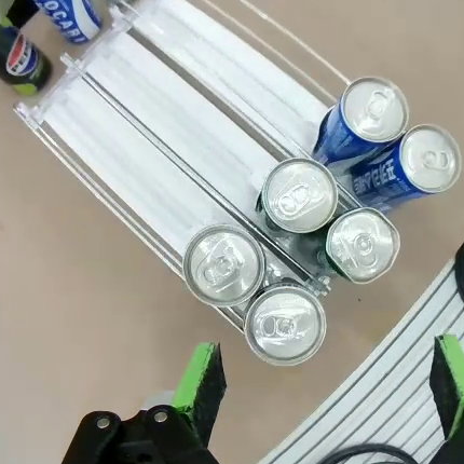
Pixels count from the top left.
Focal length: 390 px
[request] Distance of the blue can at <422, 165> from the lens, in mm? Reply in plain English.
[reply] The blue can at <422, 165> appears at a camera distance of 266 millimetres.
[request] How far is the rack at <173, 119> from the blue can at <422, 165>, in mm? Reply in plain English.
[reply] Measured in 3D, the distance from the rack at <173, 119> to the blue can at <422, 165> is 255 millimetres.
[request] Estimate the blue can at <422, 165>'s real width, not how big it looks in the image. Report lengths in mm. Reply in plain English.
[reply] For the blue can at <422, 165>, the width is 42 millimetres.
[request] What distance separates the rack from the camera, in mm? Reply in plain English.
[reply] The range from the camera to the rack is 391 millimetres.
